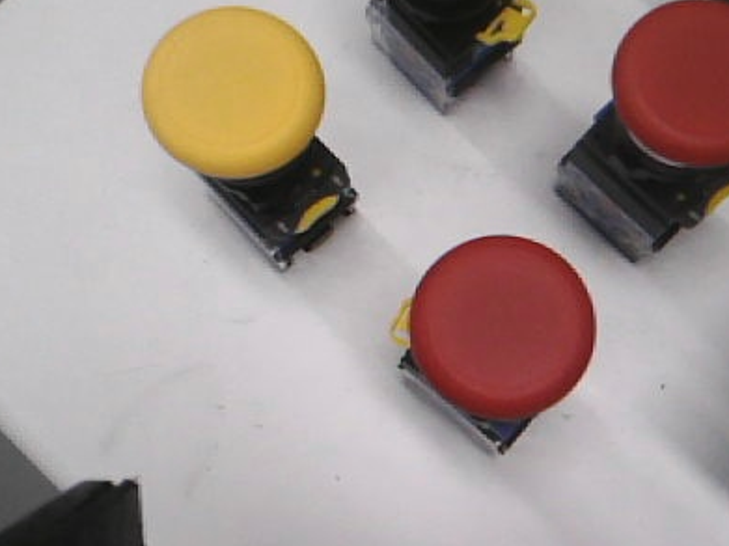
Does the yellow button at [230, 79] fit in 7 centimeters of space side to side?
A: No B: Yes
B
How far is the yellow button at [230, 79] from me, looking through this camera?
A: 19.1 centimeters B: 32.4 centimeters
A
